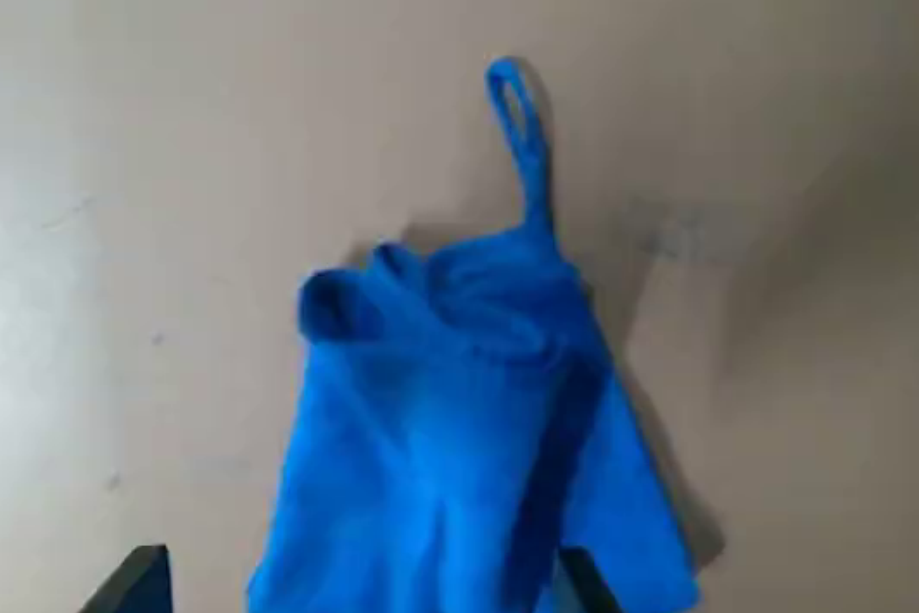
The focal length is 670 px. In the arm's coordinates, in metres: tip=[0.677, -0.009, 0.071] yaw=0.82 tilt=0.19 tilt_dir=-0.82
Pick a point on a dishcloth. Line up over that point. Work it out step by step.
Dishcloth: pixel (451, 473)
Where the gripper would land: (377, 448)
Error right in the picture: about 0.022 m
Error up in the picture: about -0.005 m
Picture right, in the arm's axes = (cos(yaw), sin(yaw)) = (cos(0.82), sin(0.82)) = (0.682, 0.731)
Picture up, in the arm's axes = (-sin(yaw), cos(yaw)) = (-0.731, 0.682)
Move = error right * picture right + error up * picture up = 0.022 * (0.682, 0.731) + (-0.005) * (-0.731, 0.682) = (0.019, 0.013) m
Goal = tip + move = (0.677, -0.009) + (0.019, 0.013) = (0.696, 0.004) m
Length of the move = sqrt(0.019^2 + 0.013^2) = 0.023 m
Lined up already (within 0.02 m)? 0.023 >= 0.02, so no
